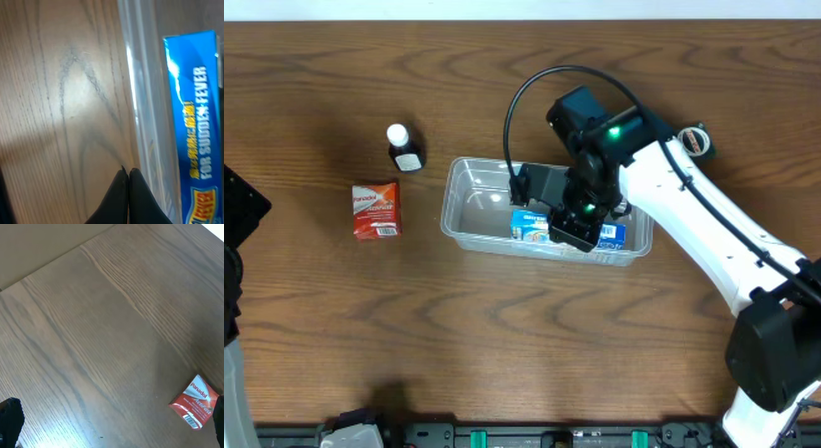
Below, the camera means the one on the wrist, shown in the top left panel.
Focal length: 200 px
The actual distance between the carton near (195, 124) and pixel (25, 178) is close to 0.265 meters.
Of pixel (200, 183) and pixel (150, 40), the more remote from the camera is pixel (150, 40).
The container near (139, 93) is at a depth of 0.218 meters.
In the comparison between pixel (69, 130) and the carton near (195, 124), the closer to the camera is the carton near (195, 124).
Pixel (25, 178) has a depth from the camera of 0.292 meters.
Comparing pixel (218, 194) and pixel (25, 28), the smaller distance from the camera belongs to pixel (218, 194).
